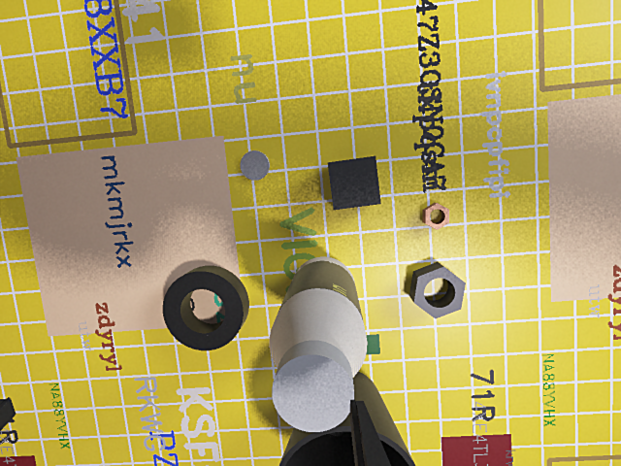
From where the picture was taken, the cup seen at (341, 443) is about 28.5 cm away.
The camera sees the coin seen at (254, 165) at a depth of 27.1 cm.
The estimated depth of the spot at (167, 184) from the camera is 27.9 cm.
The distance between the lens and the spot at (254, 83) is 26.6 cm.
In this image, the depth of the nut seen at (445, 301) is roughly 26.8 cm.
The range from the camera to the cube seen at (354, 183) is 24.1 cm.
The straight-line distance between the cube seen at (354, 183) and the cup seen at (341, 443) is 19.3 cm.
